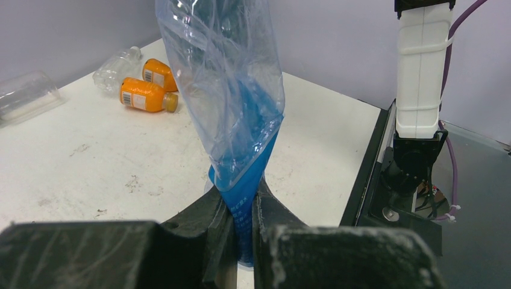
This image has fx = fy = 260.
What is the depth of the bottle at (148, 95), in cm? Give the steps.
True size ≈ 12.2 cm
Endpoints: (120, 89), (177, 103)
Size in pixels = √((177 − 120)² + (103 − 89)²) = 59 px
Depth = focal length × true size / size in pixels = 260 × 12.2 / 59 = 53.8 cm
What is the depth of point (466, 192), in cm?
52.5
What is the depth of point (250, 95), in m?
0.10
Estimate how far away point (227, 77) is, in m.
0.09
